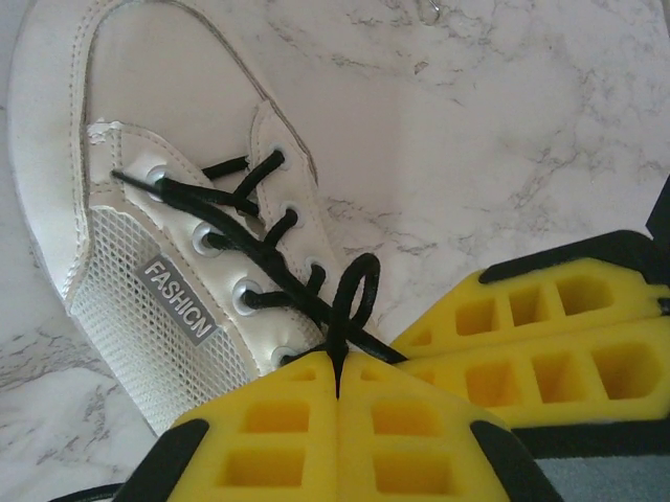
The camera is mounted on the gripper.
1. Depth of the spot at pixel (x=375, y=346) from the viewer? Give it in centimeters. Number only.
10
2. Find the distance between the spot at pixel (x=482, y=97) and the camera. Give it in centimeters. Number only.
27
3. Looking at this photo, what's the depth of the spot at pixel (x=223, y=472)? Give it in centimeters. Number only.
6
